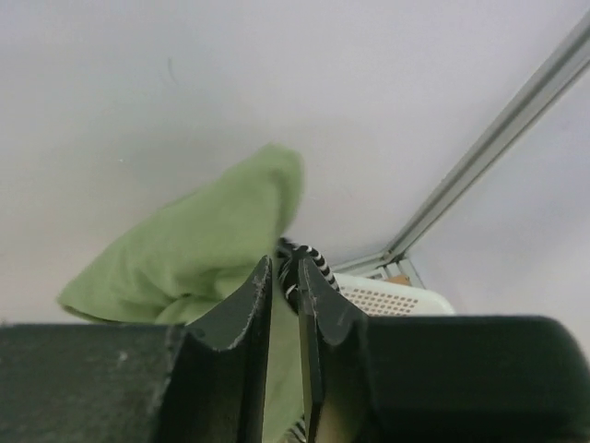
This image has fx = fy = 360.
The approach-axis offset between the TCP and the green cloth at <191, 254> is 1.8 centimeters.
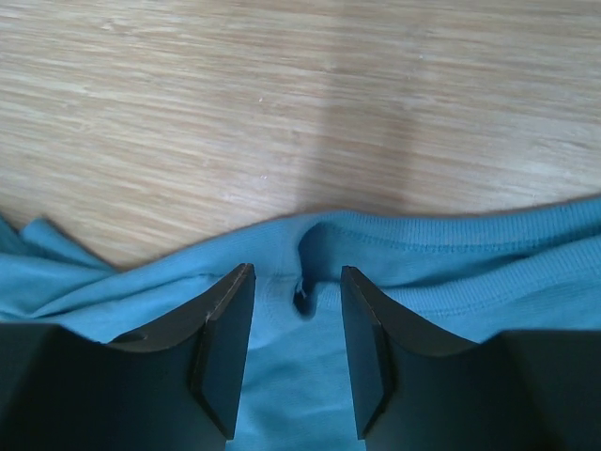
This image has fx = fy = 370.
The approach-axis offset between the TCP and the cloth at <481, 276> is 0.8 centimeters.
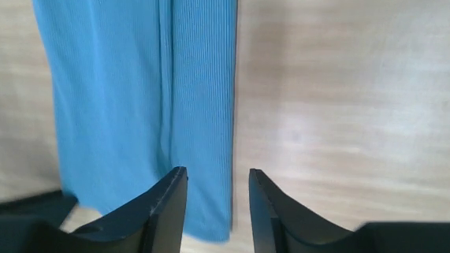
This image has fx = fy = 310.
The approach-axis offset between the TCP and the cloth at <137, 21> is 10.8 centimeters.
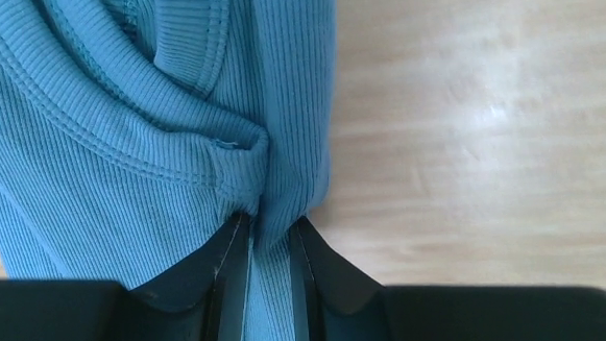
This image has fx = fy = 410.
The approach-axis offset between the TCP and the cloth at <137, 69> is 3.1 centimeters.
